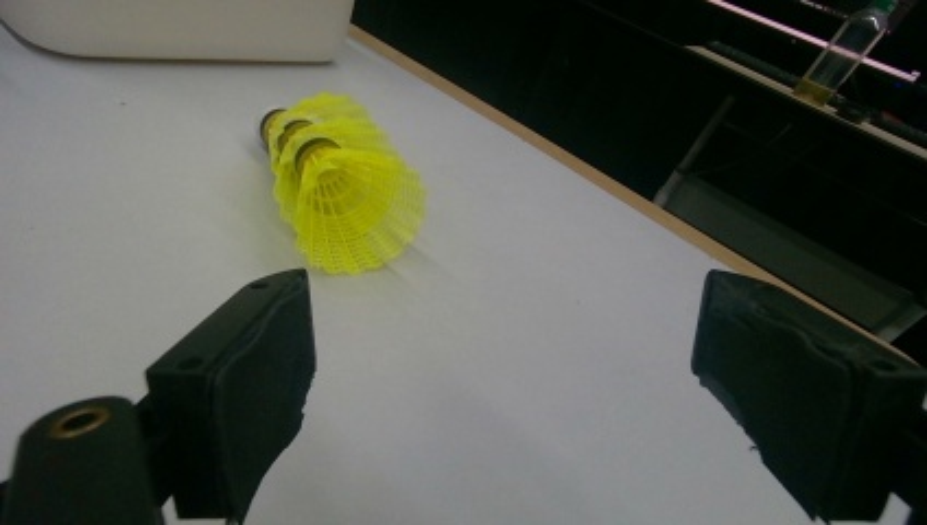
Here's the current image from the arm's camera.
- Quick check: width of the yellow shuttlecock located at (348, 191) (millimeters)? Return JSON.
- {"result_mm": 63}
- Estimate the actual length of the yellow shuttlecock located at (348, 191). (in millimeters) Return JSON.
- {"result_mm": 101}
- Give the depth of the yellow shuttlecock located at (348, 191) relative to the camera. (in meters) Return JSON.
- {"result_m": 0.238}
